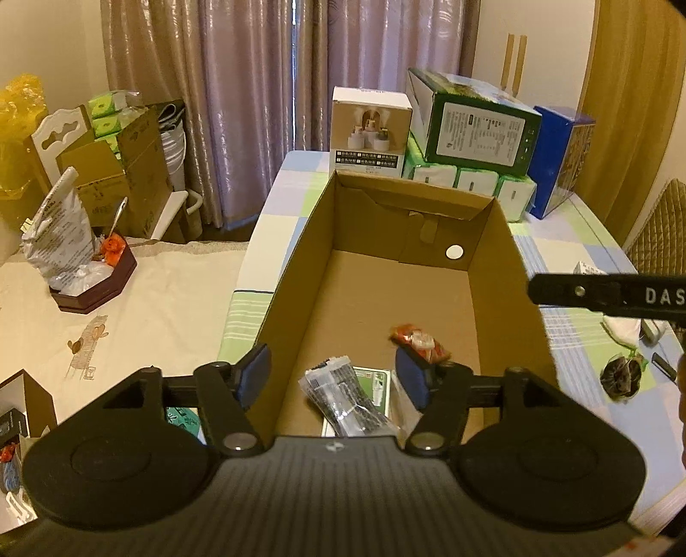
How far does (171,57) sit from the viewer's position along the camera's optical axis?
1153mm

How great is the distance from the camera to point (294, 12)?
104.1 cm

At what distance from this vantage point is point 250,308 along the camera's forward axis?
39.0 cm

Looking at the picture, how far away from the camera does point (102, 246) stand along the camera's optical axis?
789mm

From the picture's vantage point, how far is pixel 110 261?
74.9 cm

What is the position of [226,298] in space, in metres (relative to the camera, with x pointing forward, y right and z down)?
(0.747, -0.264, 0.067)

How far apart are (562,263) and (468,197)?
28.9 cm

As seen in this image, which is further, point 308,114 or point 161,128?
point 308,114

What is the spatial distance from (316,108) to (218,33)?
62.0 centimetres

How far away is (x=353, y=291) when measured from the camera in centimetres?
41.5

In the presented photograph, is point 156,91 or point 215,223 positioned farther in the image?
point 215,223

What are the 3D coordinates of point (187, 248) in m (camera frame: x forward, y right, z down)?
(0.884, -0.440, -0.067)

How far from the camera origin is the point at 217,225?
173.5 centimetres

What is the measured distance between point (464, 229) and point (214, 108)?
1.428 meters

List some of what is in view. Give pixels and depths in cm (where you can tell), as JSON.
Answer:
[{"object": "red snack packet", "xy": [420, 341]}, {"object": "desk", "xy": [279, 180], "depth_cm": 62.6}, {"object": "clear wrapped packet", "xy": [347, 396]}, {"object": "big cardboard box", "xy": [296, 274]}]

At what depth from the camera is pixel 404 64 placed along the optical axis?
1.208m

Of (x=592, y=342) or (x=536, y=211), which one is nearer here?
(x=592, y=342)

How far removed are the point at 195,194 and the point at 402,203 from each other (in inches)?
57.15
